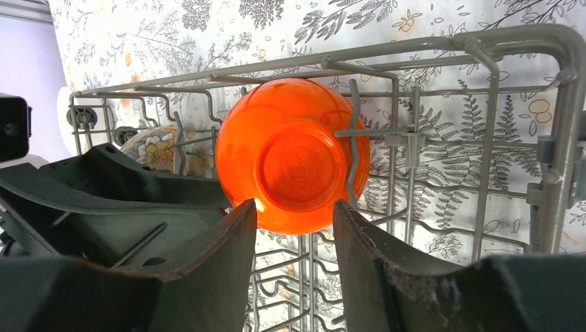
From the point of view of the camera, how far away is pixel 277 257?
31.1cm

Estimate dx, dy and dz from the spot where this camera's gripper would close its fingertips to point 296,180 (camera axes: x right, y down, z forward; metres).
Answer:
(0.001, -0.012, 0.017)

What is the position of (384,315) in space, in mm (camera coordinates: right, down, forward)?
(18, 30, 61)

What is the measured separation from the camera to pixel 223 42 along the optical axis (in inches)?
12.05

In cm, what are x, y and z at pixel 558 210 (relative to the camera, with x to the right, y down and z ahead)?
(8.4, 1.3, 9.5)

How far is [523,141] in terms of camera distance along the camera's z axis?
0.170m

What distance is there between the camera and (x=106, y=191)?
0.719ft

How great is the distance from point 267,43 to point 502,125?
7.77 inches

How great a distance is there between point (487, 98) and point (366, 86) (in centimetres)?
7.9

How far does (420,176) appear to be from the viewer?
0.682 ft

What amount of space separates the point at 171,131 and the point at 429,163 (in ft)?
0.764

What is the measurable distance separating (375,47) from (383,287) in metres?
0.092

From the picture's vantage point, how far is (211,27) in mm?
313

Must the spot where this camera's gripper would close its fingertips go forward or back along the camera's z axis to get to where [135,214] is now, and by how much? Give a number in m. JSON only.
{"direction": "forward", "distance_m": 0.019}

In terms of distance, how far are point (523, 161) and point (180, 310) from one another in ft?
0.638

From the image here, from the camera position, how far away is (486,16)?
0.561ft

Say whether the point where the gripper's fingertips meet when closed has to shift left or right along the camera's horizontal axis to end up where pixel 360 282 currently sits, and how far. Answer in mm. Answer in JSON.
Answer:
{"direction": "right", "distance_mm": 19}

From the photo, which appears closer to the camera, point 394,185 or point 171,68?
point 394,185

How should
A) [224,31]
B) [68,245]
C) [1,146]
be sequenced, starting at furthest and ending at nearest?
[224,31]
[1,146]
[68,245]

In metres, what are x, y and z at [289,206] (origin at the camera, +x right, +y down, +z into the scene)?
(-0.003, 0.020, 0.166)

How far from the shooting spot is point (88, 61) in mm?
517

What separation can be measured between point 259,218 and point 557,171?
0.140 metres

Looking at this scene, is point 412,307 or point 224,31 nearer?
point 412,307

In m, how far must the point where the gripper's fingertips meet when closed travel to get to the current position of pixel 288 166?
0.025

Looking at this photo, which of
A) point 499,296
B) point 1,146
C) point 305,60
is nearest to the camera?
point 499,296

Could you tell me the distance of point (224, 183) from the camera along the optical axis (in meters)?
0.193

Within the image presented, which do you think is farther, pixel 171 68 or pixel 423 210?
pixel 171 68
